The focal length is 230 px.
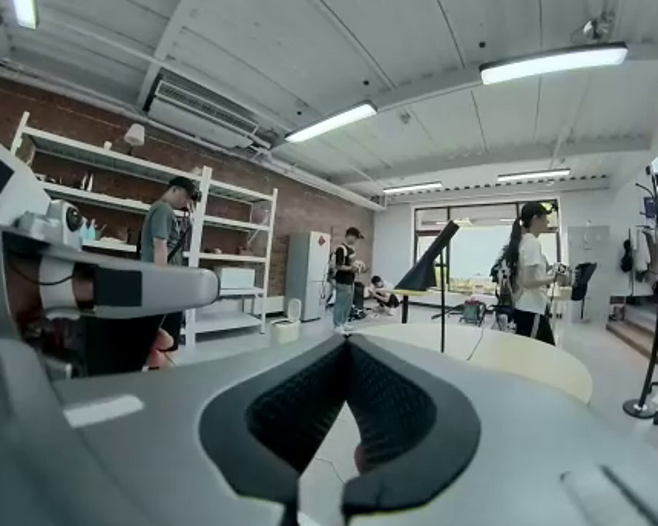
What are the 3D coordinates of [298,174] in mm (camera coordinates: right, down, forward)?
(-493, -1364, 3403)

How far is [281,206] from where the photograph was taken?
11.764 feet

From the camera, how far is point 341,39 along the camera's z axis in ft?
4.072

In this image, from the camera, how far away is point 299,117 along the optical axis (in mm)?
2384

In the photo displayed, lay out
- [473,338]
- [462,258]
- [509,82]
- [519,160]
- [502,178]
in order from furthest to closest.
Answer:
1. [462,258]
2. [502,178]
3. [519,160]
4. [509,82]
5. [473,338]

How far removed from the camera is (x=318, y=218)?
418.9cm

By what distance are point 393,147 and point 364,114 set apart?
1.389 meters

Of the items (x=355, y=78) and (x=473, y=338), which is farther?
(x=355, y=78)

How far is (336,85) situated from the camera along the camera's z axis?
5.837 feet

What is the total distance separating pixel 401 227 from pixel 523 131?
3205mm

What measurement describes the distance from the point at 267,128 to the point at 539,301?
10.952 ft

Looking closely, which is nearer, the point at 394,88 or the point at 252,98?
the point at 394,88

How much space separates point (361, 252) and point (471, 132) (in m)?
3.366

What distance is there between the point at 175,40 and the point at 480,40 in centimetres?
244.8

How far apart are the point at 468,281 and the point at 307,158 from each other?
397.1 cm

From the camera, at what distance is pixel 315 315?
137.68 inches

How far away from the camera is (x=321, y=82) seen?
1.752m

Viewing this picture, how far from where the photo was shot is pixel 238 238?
119.87 inches

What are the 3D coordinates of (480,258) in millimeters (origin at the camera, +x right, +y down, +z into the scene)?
(3063, -11, 4156)

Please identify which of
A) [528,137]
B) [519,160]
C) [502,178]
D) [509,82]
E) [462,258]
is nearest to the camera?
[509,82]

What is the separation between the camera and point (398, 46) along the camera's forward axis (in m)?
1.238

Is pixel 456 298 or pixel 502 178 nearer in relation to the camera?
pixel 502 178

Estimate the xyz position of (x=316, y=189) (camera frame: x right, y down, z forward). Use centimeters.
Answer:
(-24.0, -135.0, 412.4)
